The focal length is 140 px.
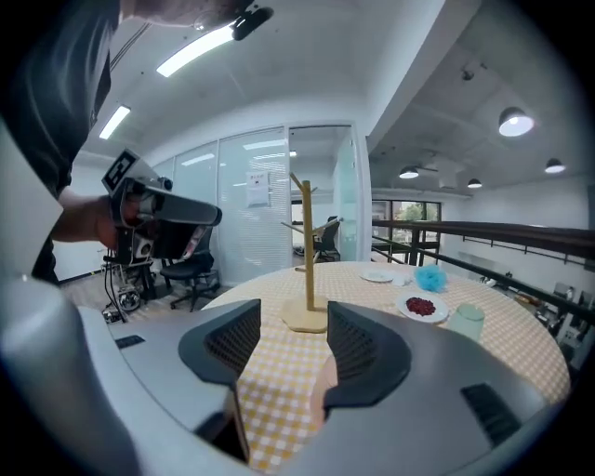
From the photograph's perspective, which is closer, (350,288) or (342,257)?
(350,288)

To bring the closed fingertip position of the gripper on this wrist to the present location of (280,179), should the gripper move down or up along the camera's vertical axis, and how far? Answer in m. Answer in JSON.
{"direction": "up", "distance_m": 0.788}

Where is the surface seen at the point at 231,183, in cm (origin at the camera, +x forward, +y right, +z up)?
(189.5, -92.6, 75.0)

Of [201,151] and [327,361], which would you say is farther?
[201,151]

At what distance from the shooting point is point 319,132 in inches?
79.69

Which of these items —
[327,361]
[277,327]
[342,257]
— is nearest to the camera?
[327,361]

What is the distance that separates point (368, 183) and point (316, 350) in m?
1.858

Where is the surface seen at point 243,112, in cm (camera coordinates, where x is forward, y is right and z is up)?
(172.7, -82.2, 194.3)

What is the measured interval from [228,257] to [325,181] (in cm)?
373.7

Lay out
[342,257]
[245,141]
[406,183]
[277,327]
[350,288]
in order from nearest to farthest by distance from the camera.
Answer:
[277,327], [350,288], [245,141], [342,257], [406,183]

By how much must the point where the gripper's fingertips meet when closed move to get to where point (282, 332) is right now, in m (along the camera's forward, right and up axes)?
(0.168, -0.022, -0.164)

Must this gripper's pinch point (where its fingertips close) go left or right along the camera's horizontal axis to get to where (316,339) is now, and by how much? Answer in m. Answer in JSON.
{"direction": "right", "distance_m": 0.051}

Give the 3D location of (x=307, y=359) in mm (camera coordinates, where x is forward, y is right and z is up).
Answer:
(201, 22, -222)

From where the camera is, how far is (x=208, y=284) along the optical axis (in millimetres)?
1952

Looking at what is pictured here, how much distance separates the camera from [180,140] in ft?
6.339

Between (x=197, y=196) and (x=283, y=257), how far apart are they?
1.714 m

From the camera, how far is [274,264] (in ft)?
6.406

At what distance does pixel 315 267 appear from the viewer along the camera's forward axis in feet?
2.391

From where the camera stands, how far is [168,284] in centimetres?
182.3

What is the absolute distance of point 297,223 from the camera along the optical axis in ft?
17.122

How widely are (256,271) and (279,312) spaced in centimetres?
177.8

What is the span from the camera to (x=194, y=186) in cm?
198.3

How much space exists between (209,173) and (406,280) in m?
2.581

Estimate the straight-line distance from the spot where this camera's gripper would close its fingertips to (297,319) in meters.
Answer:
0.251

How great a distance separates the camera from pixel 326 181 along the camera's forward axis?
4366 millimetres

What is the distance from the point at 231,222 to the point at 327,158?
374.5cm

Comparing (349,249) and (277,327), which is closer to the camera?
(277,327)
